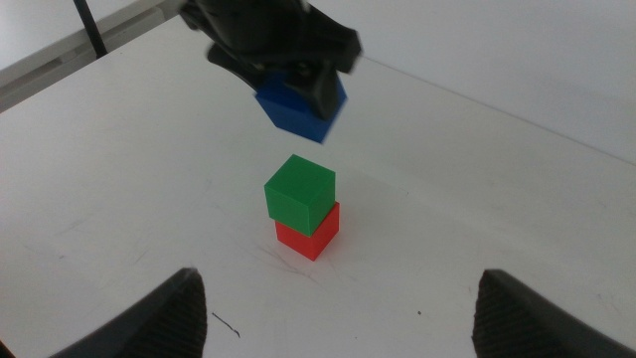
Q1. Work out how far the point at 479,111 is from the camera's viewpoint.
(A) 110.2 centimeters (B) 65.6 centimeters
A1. (B)

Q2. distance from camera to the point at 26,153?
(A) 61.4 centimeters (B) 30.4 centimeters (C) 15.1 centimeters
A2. (A)

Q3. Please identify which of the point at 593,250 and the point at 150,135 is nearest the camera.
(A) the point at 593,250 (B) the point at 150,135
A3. (A)

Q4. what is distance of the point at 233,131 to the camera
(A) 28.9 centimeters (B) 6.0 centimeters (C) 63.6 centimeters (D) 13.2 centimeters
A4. (C)

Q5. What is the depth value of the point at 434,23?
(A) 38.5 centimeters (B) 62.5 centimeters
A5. (B)

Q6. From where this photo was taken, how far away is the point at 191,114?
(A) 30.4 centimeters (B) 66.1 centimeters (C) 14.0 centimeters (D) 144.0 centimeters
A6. (B)

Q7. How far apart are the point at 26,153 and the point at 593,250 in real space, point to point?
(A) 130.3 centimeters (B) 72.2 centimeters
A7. (B)

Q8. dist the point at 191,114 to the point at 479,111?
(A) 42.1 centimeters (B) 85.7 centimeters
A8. (A)

